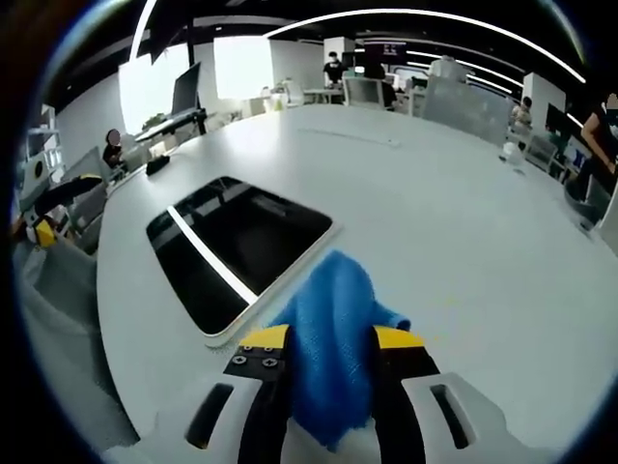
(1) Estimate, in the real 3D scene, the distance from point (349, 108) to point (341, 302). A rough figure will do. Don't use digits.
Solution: One hundred three centimetres
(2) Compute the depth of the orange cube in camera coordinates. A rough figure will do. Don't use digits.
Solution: No orange cube in this image
